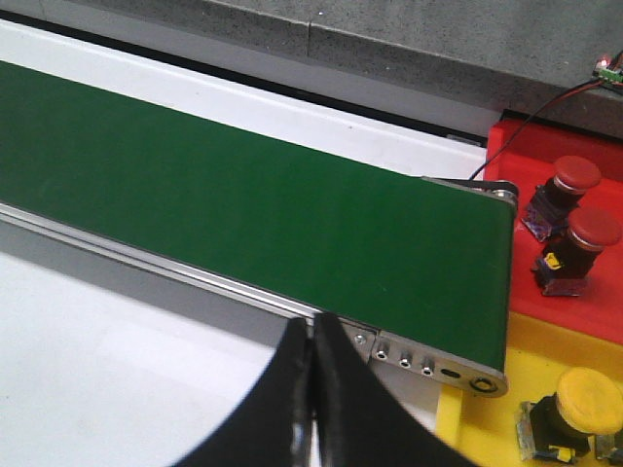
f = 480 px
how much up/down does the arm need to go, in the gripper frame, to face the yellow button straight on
Relative to where the jaws point in the wrist view, the yellow button is 11.5 centimetres down.
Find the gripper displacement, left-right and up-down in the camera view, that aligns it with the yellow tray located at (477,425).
Aligning the claw with the yellow tray in the end effector's frame takes 11.1 centimetres right and 17.5 centimetres down.
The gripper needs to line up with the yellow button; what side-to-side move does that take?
Laterally, the yellow button lies away from the gripper tips by 15.1 centimetres right.
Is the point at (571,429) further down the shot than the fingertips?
Yes.
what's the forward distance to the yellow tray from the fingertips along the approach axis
Measured along the approach axis, the fingertips are short of the yellow tray by 16.3 centimetres.
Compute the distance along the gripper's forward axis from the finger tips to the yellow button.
The approach depth from the fingertips to the yellow button is about 11.8 centimetres.
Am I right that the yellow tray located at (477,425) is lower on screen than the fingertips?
Yes.
